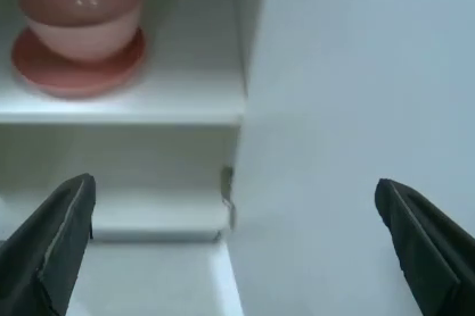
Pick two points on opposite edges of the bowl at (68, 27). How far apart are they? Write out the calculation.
Actual span ≈ 12.5 cm
Edges: (30, 27), (137, 27)
Apparent span = 137 - 30 = 107 px
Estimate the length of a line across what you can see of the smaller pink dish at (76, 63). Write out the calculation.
Actual span ≈ 16.2 cm
Edges: (12, 63), (141, 64)
Apparent span = √((141 - 12)² + (64 - 63)²) = 129 px
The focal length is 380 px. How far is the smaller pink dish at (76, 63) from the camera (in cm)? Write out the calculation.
Depth = focal length · actual span / apparent span = 380 · 16.2 / 129 = 47.7 cm
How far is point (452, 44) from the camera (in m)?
0.153
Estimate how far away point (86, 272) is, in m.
0.779
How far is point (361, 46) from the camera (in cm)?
21.4
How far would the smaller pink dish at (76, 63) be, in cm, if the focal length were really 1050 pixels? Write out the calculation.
Depth = focal length · actual span / apparent span = 1050 · 16.2 / 129 = 131.9 cm
